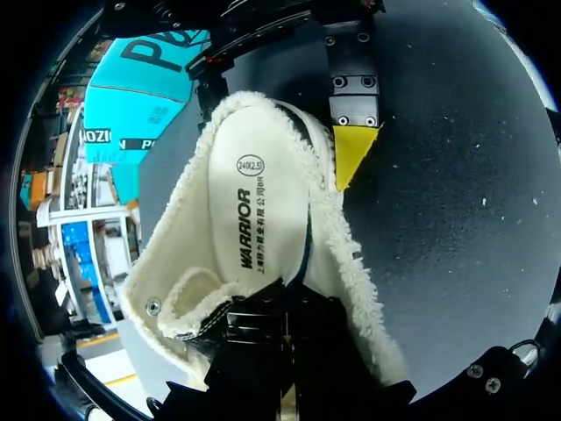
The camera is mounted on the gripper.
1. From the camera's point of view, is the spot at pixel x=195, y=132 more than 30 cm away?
Nope
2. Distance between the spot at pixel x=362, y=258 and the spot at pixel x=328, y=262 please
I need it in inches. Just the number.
1.1
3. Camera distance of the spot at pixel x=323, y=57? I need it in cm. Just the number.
9.4
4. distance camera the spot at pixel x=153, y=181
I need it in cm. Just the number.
26.8
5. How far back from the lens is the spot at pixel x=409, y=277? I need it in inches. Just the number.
3.2
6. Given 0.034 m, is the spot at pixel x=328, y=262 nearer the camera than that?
Nope
